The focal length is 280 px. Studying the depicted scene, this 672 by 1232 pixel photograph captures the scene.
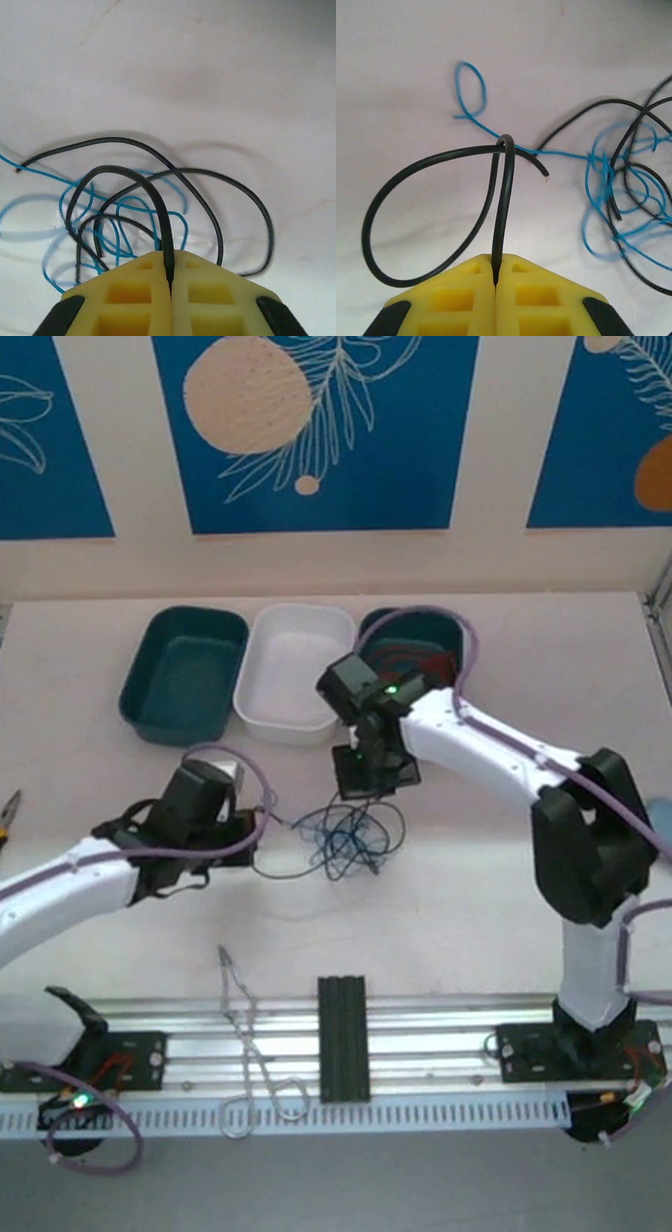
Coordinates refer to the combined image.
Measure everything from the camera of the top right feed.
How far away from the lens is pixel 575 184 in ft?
0.62

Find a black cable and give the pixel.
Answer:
(506, 182)

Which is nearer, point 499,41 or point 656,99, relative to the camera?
point 499,41

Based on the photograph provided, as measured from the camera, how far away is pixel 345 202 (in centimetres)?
13.7

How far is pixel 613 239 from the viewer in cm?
19.4

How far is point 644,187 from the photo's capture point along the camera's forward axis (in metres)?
0.21

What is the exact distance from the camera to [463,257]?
156mm

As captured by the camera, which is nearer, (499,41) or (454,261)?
(454,261)

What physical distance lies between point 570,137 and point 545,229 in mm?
65

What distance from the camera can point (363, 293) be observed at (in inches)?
5.33

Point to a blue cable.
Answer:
(562, 151)

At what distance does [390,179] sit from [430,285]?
82 millimetres

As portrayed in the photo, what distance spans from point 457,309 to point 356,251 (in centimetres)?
9.2

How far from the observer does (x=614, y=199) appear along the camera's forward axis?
199mm

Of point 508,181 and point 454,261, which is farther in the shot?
point 454,261

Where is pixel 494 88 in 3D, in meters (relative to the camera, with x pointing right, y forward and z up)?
(-0.006, 0.175, 0.051)

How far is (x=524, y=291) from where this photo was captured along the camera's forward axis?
0.234 ft

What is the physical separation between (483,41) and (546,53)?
0.05 metres

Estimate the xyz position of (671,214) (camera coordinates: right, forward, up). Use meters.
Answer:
(0.130, 0.217, -0.036)
